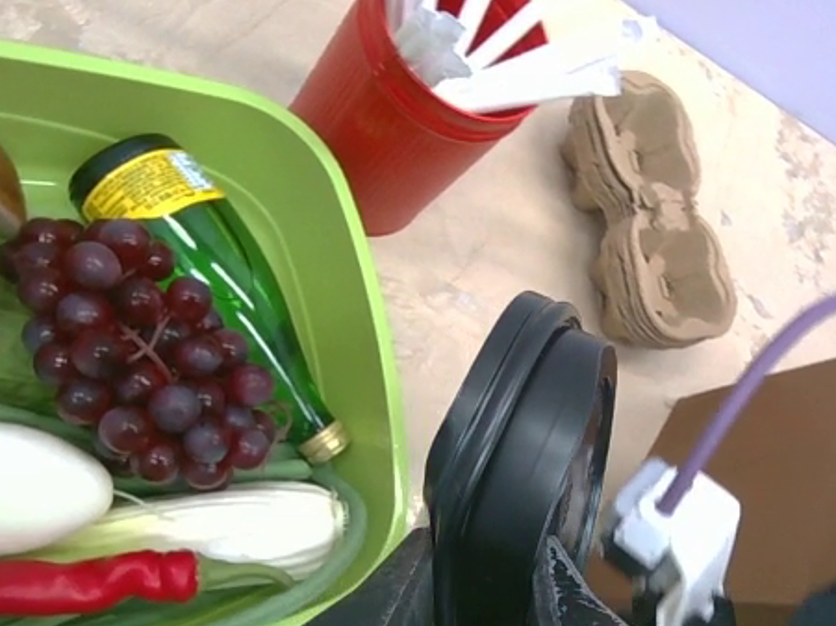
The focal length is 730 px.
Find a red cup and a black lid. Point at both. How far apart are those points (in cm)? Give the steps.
Red cup: pixel (405, 145), depth ≈ 38.4 cm
Black lid: pixel (139, 145), depth ≈ 34.7 cm
Offset in the image plane ≈ 12.3 cm
Depth offset = 38.4 - 34.7 = 3.7 cm
Straight-line distance = sqrt(offset in the image plane^2 + depth offset^2) = sqrt(12.3^2 + 3.7^2) = 12.8 cm
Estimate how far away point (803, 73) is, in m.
0.77
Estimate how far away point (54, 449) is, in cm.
29.8
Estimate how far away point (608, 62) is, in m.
0.36
